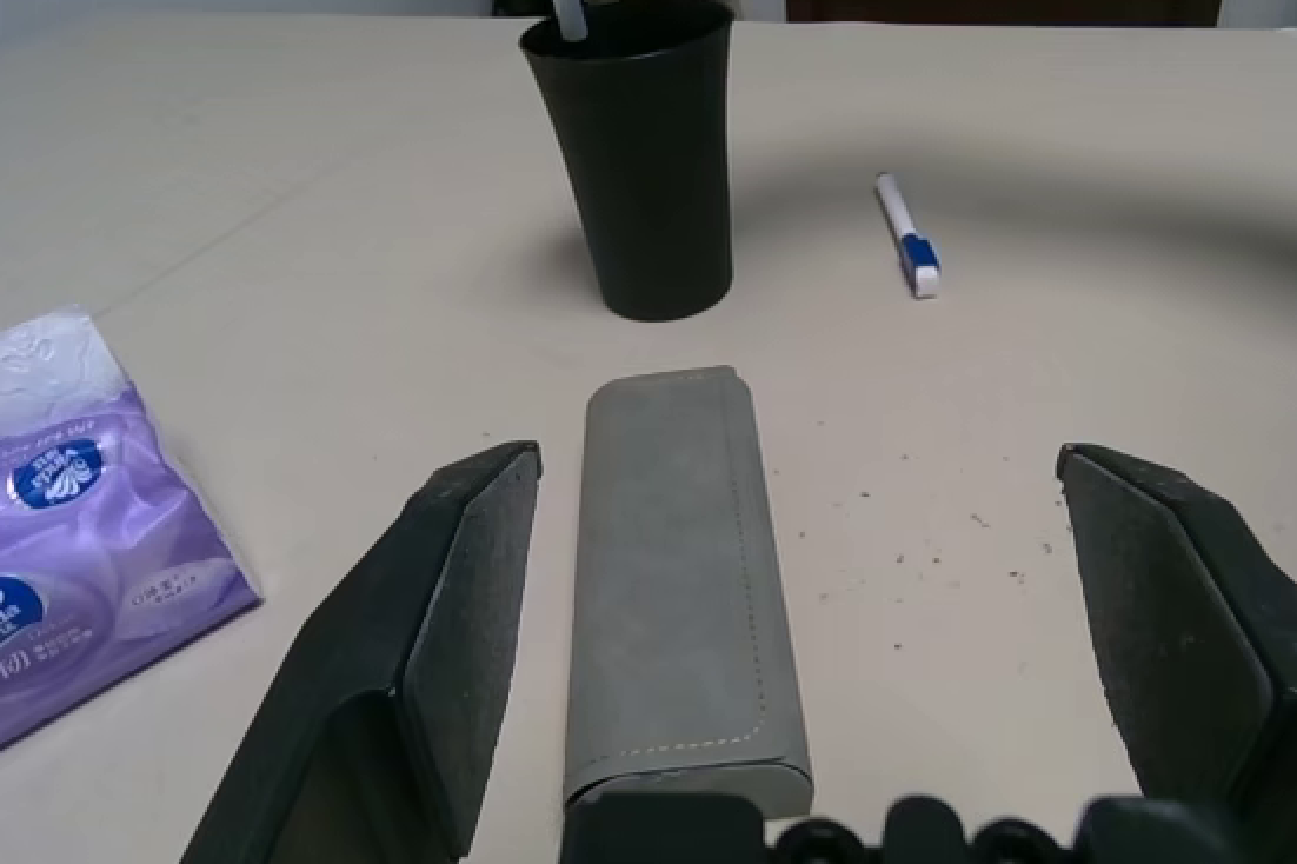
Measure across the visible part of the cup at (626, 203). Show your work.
Actual size ≈ 13.0 cm
Endpoints: (626, 1), (626, 316)
Apparent size = 316 - 1 = 315 px
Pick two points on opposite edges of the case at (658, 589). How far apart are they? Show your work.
Actual size ≈ 5.6 cm
Endpoints: (576, 586), (783, 594)
Apparent size = sqrt((783 - 576)^2 + (594 - 586)^2) = 207 px
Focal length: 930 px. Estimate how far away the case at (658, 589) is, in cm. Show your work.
Distance from the camera = focal length * actual size / apparent size = 930 * 5.6 / 207 = 25.2 cm
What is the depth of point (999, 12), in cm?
239.3
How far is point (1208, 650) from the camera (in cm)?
8.7
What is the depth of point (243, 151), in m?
0.63
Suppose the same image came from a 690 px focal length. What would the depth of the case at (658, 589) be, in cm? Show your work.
Distance from the camera = focal length * actual size / apparent size = 690 * 5.6 / 207 = 18.7 cm
